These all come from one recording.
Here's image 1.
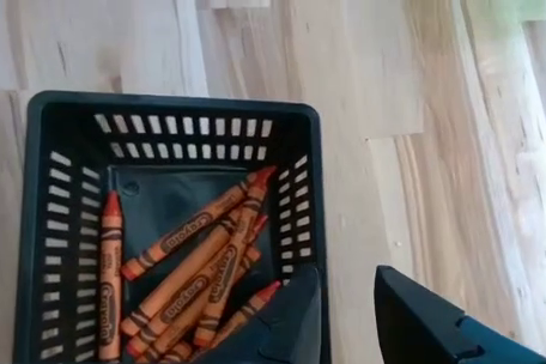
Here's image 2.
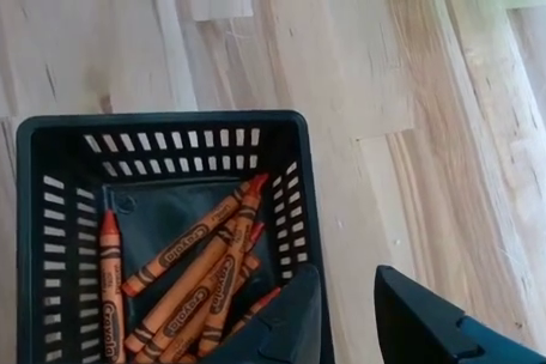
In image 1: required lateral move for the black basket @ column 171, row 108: Left
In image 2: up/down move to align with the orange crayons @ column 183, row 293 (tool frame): Down by 4.7 centimetres
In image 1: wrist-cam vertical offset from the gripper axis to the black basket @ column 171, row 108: Up by 4.1 centimetres
